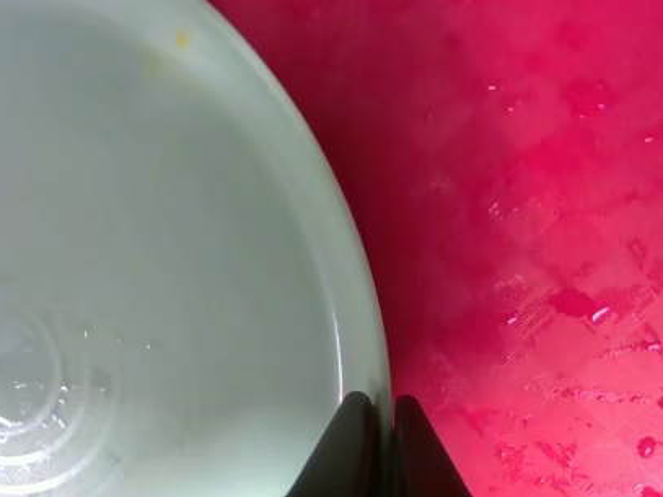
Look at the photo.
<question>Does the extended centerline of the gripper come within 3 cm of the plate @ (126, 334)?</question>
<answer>no</answer>
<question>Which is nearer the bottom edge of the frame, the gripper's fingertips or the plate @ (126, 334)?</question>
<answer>the gripper's fingertips</answer>
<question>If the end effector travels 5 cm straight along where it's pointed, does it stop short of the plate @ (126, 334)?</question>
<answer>no</answer>
